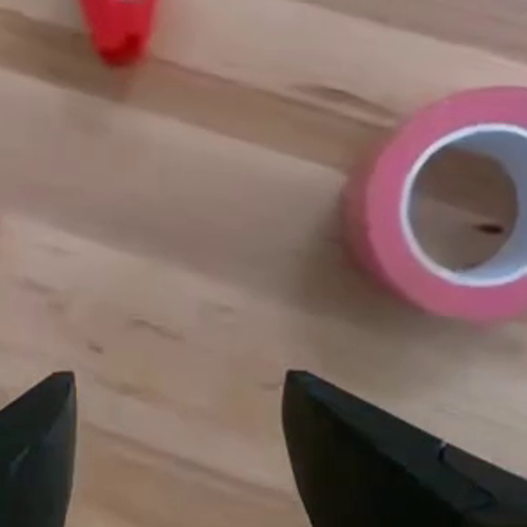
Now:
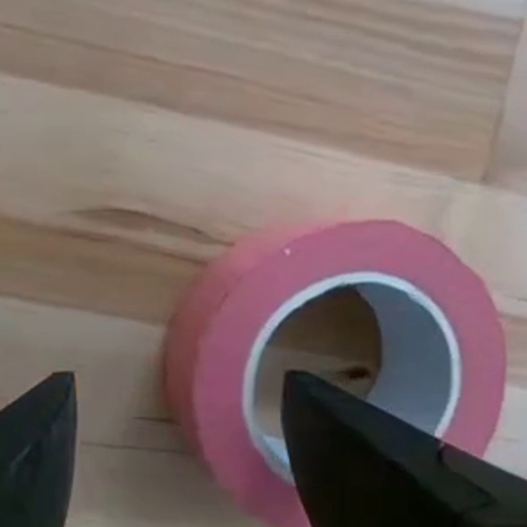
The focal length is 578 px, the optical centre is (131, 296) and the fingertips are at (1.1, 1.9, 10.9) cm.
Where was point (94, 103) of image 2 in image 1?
[323, 14]
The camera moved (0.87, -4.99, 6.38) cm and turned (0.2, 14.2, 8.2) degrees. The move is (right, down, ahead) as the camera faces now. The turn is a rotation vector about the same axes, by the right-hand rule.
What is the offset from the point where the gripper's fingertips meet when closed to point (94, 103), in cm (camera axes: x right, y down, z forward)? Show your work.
Match in image 1: (323, 14)
Lens distortion: small
Without the rotation = (323, 14) rotated by (-0.2, -14.2, -8.2) degrees = (134, 14)
Parallax in y = 14 − 103 = -89 px
Pixels from centre = 14 − 296 = -282 px
Depth = (focal length × move down − pixels from centre × move ahead) / parallax = (578 × (-4.99) − (-282) × 6.38) / (-89) = (-2884.22 − (-1799.16)) / (-89) = -1085.06 / (-89) = 12.2 cm
Right of the camera = (x − centre x) × depth / focal length = (94 − 131) × 12.2 / 578 = -0.8 cm
Down from the camera = (y − centre y) × depth / focal length = (103 − 296) × 12.2 / 578 = -4.1 cm
From the fingertips = (right, down, depth) − fingertips = (-0.8, -4.1, 12.2) − (1.1, 1.9, 10.9) = (-1.9, -6.0, 1.3) cm
If I closed now, would that point be between the fingertips? no
